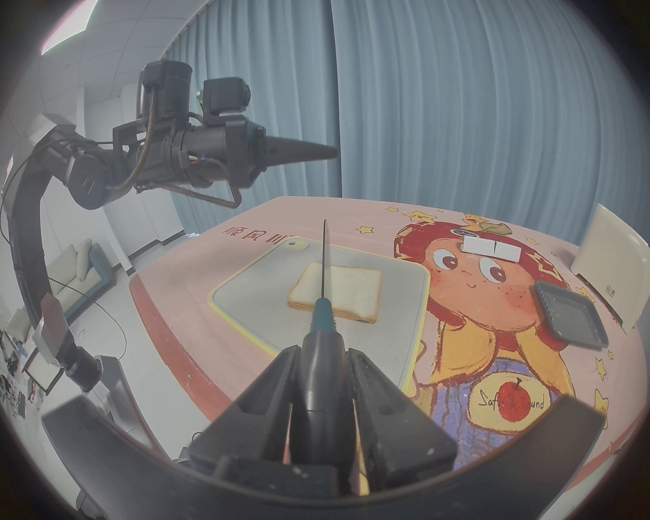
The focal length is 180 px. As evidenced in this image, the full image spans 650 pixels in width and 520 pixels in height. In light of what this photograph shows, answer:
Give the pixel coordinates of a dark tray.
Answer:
(570, 315)

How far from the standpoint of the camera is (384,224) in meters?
0.374

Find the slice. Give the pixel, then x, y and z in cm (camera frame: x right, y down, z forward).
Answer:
[337, 293], at (1.4, 3.9, 19.4)

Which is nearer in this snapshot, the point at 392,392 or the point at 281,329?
the point at 392,392

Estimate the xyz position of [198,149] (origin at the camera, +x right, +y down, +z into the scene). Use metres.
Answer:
(-0.106, -0.092, 0.113)

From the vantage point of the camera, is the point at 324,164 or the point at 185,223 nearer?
the point at 324,164

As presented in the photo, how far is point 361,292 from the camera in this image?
0.630ft

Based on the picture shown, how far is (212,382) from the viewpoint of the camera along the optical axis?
12.2 cm

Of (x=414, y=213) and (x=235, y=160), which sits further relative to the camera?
(x=414, y=213)

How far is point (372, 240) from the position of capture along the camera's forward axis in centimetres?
31.6

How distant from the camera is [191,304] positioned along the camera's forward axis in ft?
0.676

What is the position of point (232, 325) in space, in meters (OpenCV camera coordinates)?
(-0.103, 0.075, 0.176)

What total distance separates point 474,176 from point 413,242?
0.816 m

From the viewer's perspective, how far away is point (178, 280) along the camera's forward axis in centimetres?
25.5

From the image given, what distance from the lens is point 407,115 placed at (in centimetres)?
69.6

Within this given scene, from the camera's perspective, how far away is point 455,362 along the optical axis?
0.121 meters

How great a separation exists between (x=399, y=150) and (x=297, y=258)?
2.999 feet

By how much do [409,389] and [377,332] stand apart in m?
0.059

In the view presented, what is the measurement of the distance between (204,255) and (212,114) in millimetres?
288
